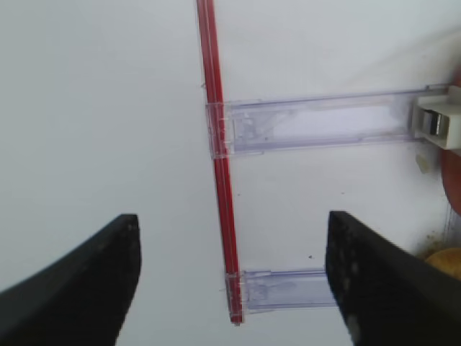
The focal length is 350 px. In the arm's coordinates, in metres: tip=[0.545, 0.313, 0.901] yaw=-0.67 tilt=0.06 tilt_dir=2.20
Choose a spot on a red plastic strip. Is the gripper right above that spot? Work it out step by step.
Red plastic strip: at (217, 151)
Where the gripper would land: (241, 130)
Error right in the picture ≈ -0.017 m
Error up in the picture ≈ -0.016 m
Picture right, in the arm's axes = (cos(yaw), sin(yaw)) = (cos(-0.67), sin(-0.67)) = (0.784, -0.621)
Picture up, in the arm's axes = (-sin(yaw), cos(yaw)) = (0.621, 0.784)
Move = error right × picture right + error up × picture up = -0.017 × (0.784, -0.621) + (-0.016) × (0.621, 0.784) = (-0.023, -0.002) m
Target = tip + move = (0.545, 0.313) + (-0.023, -0.002) = (0.522, 0.311) m
Distance to move = √((-0.023)² + (-0.002)²) = 0.023 m
Lined up (within 0.02 m)? 0.023 ≥ 0.02, so no
